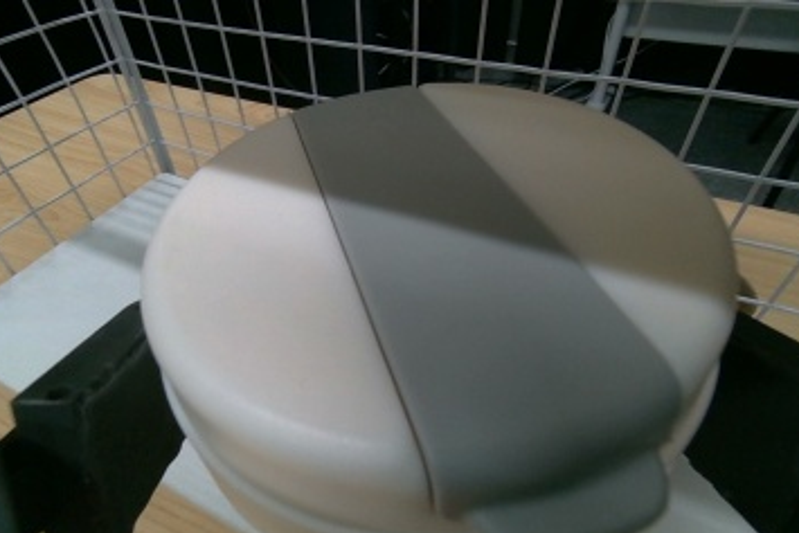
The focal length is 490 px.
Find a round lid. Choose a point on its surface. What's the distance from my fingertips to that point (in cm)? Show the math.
Where the fingertips would meet: pixel (411, 298), depth ≈ 11.2 cm
Round lid: pixel (442, 277), depth ≈ 6.0 cm
Forward = object depth - fingertip depth = 6.0 - 11.2 = -5.2 cm
Right of the fingertips ≈ 0.0 cm
Down from the fingertips ≈ -0.6 cm
Distance = √(forward² + right² + down²) = √((-5.2)² + 0.0² + (-0.6)²) = 5.2 cm
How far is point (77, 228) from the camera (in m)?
0.303
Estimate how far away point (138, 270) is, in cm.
25.1
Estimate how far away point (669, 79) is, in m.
1.752
